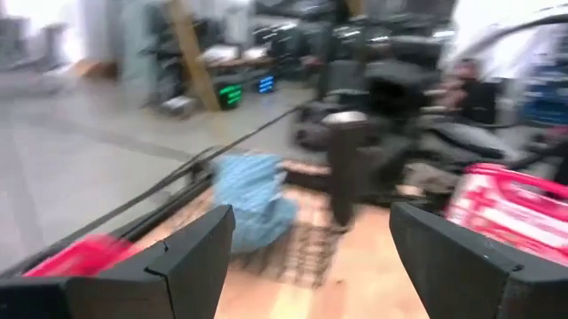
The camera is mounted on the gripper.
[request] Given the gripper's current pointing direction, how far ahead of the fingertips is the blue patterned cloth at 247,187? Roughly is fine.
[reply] 0.35 meters
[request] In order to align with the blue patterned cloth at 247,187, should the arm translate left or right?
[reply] left
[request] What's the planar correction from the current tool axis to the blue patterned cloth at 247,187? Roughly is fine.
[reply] left: 0.08 meters, down: 0.15 meters
